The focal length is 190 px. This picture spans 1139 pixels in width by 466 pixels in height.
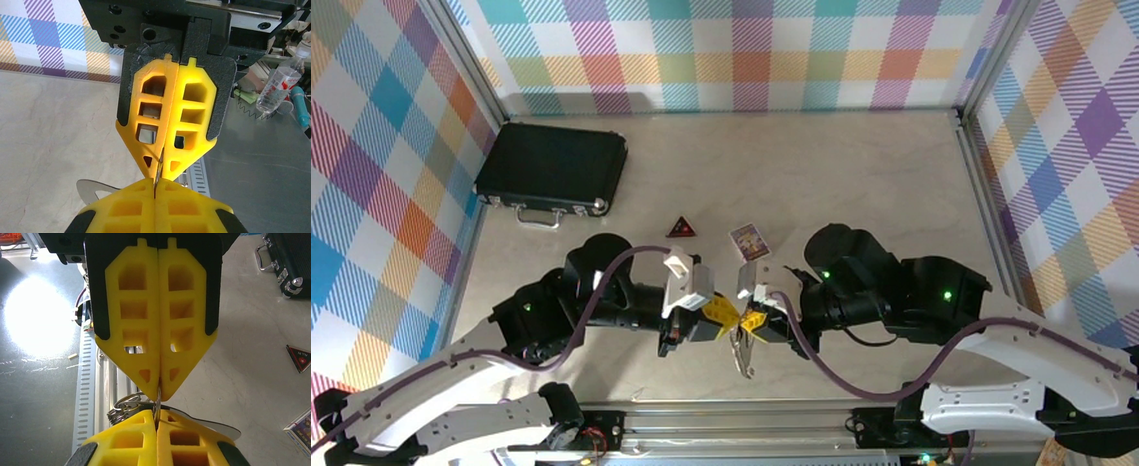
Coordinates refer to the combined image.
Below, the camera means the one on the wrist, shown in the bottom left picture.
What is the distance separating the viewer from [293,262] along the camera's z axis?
47.3 cm

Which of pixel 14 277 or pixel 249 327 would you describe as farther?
pixel 14 277

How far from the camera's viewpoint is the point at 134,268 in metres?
0.072

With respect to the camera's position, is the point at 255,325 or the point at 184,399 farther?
the point at 255,325

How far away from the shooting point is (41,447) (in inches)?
14.34

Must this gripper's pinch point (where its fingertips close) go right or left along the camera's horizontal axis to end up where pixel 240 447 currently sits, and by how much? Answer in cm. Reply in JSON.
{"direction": "right", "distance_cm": 16.2}

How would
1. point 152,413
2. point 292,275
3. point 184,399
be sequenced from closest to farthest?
1. point 152,413
2. point 184,399
3. point 292,275

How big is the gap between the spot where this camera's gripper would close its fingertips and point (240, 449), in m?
0.342

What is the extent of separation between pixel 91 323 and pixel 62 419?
0.762 ft

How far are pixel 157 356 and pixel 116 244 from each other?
45 millimetres

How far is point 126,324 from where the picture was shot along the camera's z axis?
0.073 m

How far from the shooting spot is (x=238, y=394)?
0.398 m

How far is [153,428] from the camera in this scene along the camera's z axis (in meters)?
0.073

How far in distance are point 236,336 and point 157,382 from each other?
1.409 feet

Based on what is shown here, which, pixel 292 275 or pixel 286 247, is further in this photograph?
pixel 286 247

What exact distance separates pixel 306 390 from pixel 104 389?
0.428 m

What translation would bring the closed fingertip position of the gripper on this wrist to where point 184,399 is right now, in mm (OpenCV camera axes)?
(63, 68, 305)

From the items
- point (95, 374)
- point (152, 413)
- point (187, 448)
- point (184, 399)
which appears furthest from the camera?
point (95, 374)

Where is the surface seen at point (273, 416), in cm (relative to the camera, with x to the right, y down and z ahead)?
(24.0, 13.3, 37.7)

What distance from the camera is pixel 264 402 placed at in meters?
0.390

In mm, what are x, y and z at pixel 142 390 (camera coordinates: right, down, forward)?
(-5, 17, 82)

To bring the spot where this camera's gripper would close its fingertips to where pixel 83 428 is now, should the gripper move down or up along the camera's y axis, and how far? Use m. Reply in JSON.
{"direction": "down", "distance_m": 0.122}

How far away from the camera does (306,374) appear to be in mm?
413

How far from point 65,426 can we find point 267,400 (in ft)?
1.364

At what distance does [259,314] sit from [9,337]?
636mm

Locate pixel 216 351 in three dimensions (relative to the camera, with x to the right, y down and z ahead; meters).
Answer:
(0.147, 0.003, 0.444)

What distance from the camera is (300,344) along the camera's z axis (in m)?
0.445
